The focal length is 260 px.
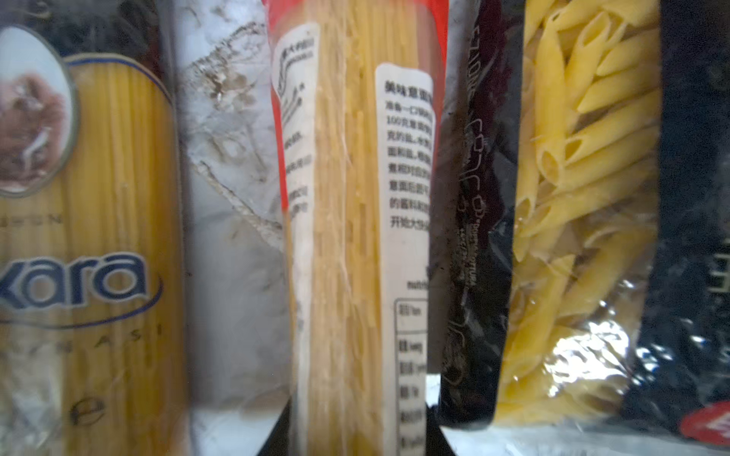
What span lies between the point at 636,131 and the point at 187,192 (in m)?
0.179

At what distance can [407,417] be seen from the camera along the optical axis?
0.060m

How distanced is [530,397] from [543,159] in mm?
82

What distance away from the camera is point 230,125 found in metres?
0.126

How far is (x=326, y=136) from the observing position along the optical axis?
0.071 m

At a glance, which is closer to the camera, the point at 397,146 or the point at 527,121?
the point at 397,146

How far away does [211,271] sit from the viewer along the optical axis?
0.124m

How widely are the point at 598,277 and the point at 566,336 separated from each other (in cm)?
2.2

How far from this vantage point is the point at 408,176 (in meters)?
0.071

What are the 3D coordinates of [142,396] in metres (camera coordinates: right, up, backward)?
(-0.084, -0.056, -0.099)

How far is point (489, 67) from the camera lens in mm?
109

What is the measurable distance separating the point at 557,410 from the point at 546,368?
16 millimetres

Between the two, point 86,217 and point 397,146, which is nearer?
point 397,146

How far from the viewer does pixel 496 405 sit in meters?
0.096

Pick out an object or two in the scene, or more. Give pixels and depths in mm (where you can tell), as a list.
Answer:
- red-ended spaghetti pack (347, 236)
- black penne bag (584, 198): 89 mm

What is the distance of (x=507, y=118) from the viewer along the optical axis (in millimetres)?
102

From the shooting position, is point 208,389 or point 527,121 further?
point 208,389

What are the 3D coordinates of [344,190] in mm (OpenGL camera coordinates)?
(-4, 12, -68)
